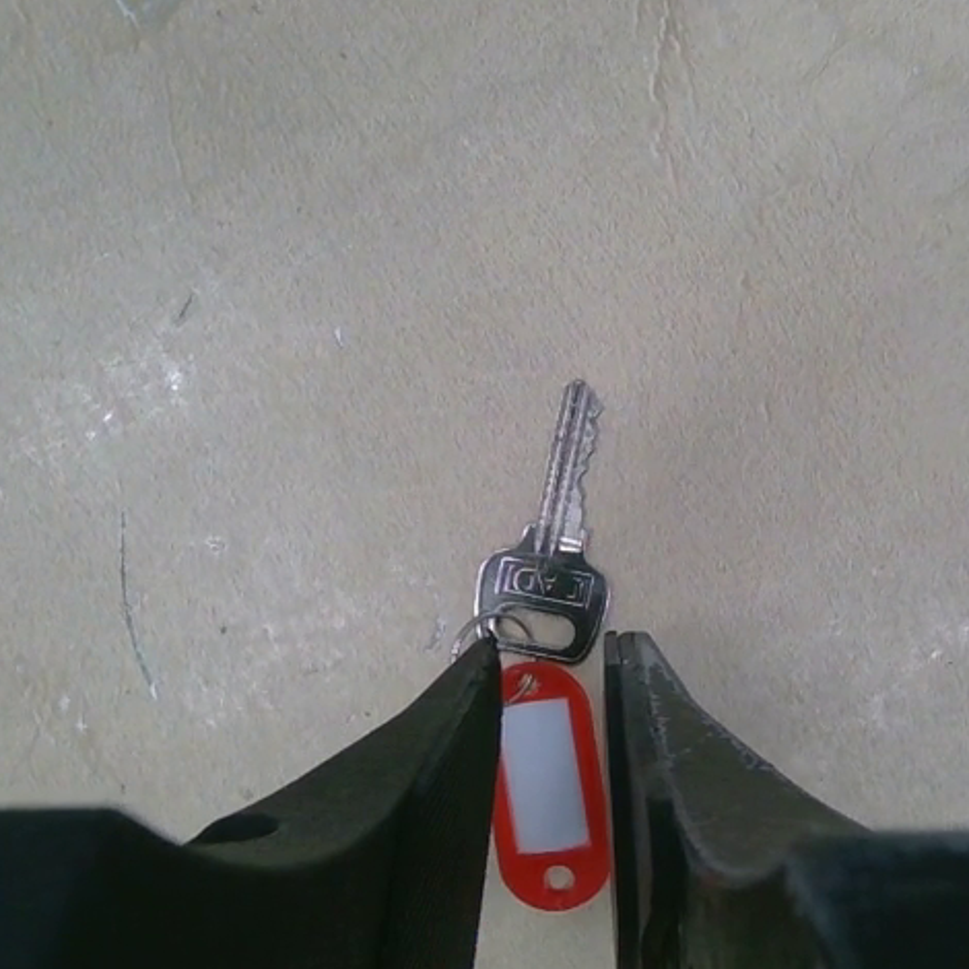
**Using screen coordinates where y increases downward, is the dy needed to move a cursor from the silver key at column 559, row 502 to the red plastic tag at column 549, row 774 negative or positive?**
positive

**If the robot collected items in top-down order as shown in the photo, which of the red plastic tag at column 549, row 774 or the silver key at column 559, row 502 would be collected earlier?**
the silver key

